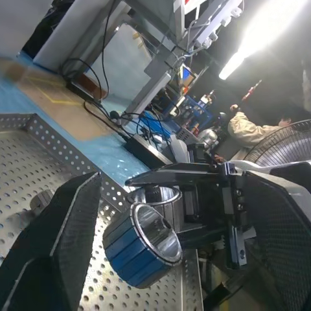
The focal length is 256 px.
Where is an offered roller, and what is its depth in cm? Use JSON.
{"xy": [142, 242], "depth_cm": 11.6}
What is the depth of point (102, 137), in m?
0.727
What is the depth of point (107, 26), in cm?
100.7
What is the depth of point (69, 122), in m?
0.638
